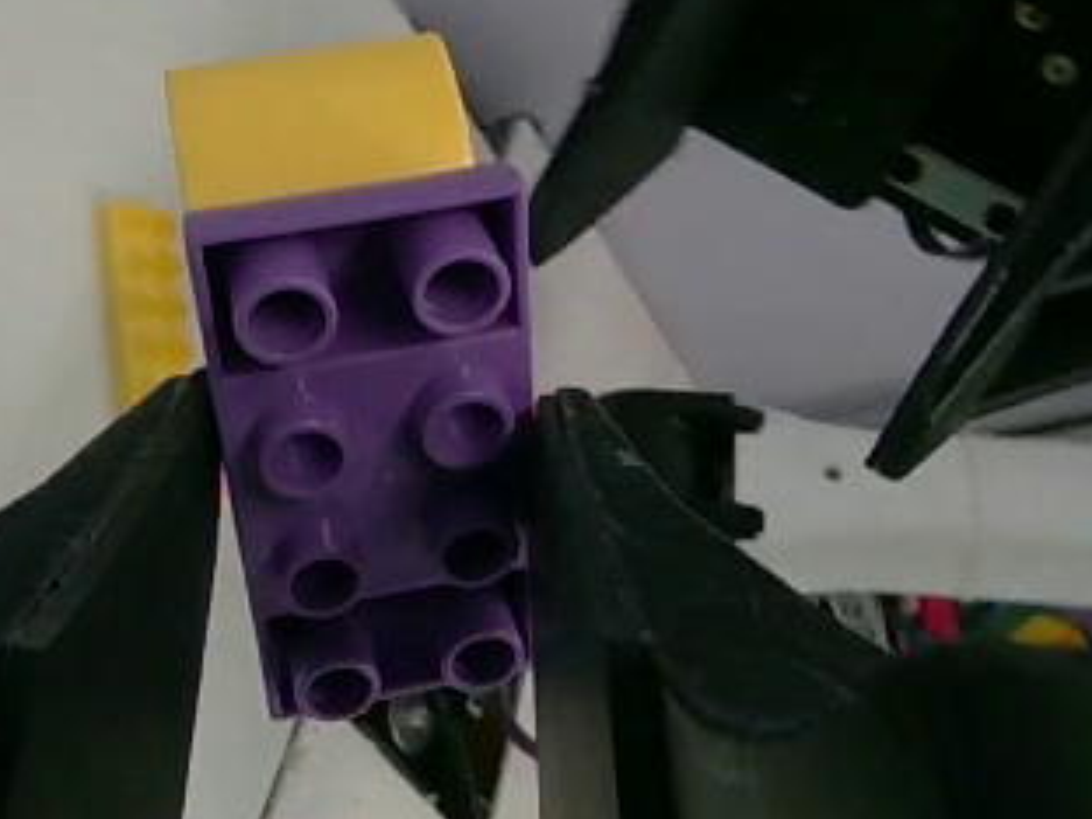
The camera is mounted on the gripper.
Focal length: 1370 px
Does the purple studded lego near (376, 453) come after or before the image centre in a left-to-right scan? before
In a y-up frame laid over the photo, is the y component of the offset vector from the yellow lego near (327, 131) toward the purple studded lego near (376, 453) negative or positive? negative
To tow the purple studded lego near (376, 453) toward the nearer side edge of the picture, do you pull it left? yes
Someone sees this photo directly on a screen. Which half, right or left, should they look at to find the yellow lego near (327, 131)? left
